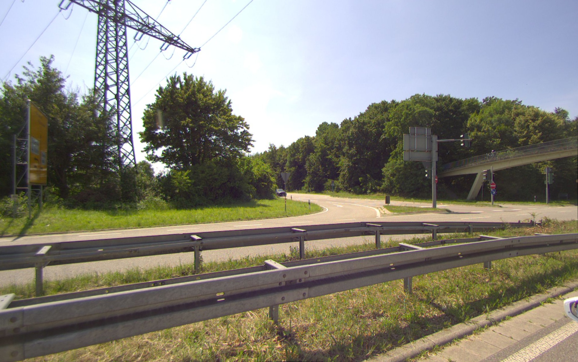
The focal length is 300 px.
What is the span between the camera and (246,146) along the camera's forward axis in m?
28.3

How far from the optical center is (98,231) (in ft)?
37.9

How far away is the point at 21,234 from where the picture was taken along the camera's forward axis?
10654mm

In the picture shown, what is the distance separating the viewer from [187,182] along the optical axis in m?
21.3

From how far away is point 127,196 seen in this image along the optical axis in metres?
20.9

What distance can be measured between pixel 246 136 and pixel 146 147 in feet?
31.5

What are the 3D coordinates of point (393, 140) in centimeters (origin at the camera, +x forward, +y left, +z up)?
(6453, -2222, 899)

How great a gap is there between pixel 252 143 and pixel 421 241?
77.6 feet

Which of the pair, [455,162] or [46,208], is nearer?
[46,208]

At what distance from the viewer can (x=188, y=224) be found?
13817mm

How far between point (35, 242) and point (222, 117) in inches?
760

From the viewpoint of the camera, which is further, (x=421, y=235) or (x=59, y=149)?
(x=59, y=149)

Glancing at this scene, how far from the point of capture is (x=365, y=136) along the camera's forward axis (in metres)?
68.3

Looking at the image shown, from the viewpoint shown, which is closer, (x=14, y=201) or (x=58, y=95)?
(x=14, y=201)

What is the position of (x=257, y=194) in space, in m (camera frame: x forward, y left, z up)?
(35.93, 4.06, -1.30)

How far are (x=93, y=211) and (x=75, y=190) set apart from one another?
870cm

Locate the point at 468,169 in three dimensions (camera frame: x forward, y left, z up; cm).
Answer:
(4804, -2868, 211)

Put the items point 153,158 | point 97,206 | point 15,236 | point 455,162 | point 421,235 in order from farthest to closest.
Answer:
point 455,162, point 153,158, point 97,206, point 15,236, point 421,235

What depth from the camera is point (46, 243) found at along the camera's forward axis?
28.2 feet

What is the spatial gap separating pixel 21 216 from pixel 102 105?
455 inches

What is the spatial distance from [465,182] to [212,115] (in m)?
49.0

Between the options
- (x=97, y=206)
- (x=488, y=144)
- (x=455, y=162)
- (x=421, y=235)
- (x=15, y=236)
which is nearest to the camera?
(x=421, y=235)

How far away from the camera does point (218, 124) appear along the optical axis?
26.9m
